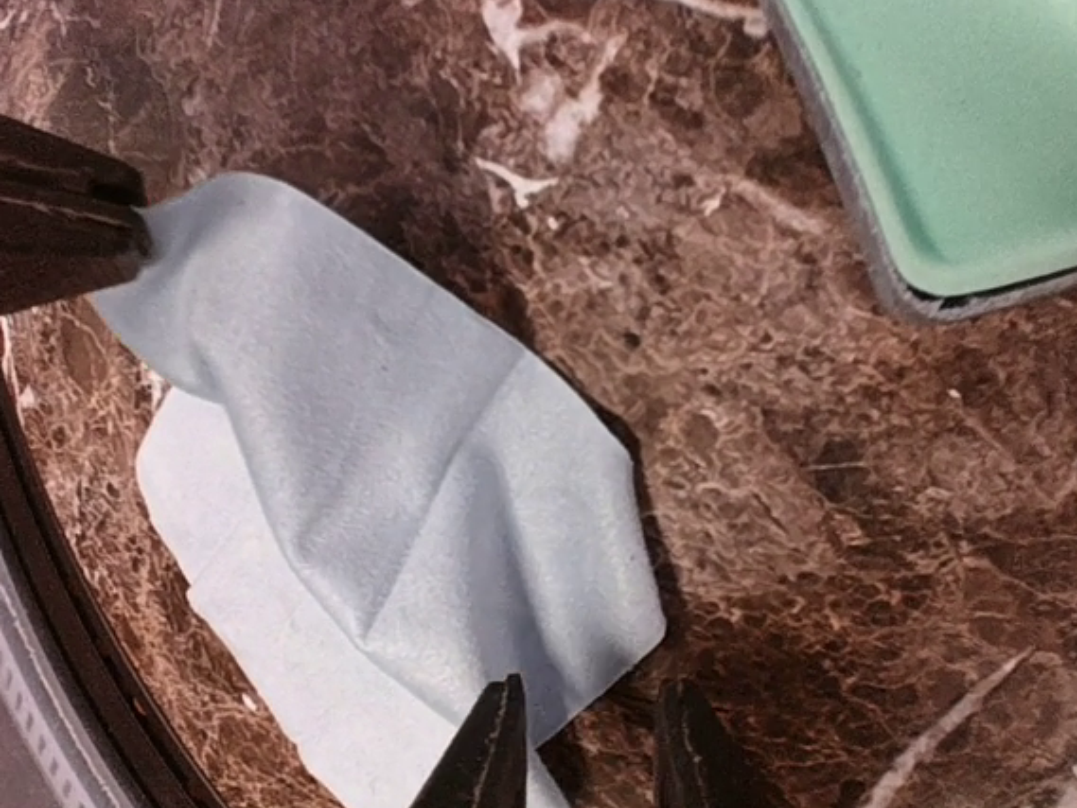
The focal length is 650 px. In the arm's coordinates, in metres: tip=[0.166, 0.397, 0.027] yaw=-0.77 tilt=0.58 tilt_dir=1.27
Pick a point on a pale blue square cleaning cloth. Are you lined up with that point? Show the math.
Pale blue square cleaning cloth: pixel (443, 496)
Where the gripper would land: (610, 680)
Offset right in the image ≈ -0.027 m
Offset up in the image ≈ 0.034 m
Image right, in the arm's axes = (cos(yaw), sin(yaw)) = (cos(-0.77), sin(-0.77)) = (0.718, -0.696)
Image up, in the arm's axes = (-sin(yaw), cos(yaw)) = (0.696, 0.718)
Move = offset right * image right + offset up * image up = -0.027 * (0.718, -0.696) + 0.034 * (0.696, 0.718) = (0.004, 0.043) m
Goal = tip + move = (0.166, 0.397) + (0.004, 0.043) = (0.170, 0.440) m
Length of the move = sqrt(0.004^2 + 0.043^2) = 0.043 m
Lined up (within 0.02 m)? 0.043 >= 0.02, so no
